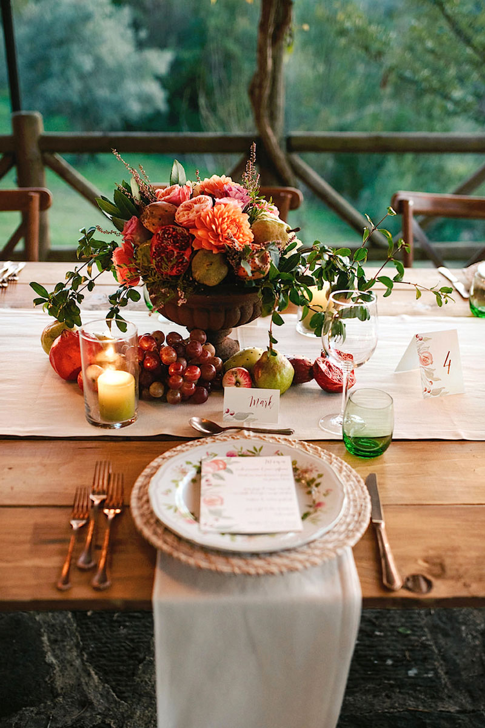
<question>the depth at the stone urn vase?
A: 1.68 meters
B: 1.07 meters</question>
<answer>A: 1.68 meters</answer>
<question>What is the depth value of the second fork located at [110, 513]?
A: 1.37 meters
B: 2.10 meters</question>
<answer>A: 1.37 meters</answer>
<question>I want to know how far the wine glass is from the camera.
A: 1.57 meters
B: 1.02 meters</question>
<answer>A: 1.57 meters</answer>
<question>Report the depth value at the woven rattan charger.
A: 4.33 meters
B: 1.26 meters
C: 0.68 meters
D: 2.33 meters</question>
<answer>B: 1.26 meters</answer>
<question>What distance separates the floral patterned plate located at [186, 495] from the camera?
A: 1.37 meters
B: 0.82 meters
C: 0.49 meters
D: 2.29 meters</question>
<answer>A: 1.37 meters</answer>
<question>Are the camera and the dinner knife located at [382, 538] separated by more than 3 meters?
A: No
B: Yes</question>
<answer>A: No</answer>
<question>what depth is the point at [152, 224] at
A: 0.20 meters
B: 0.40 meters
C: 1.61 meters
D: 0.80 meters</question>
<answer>C: 1.61 meters</answer>
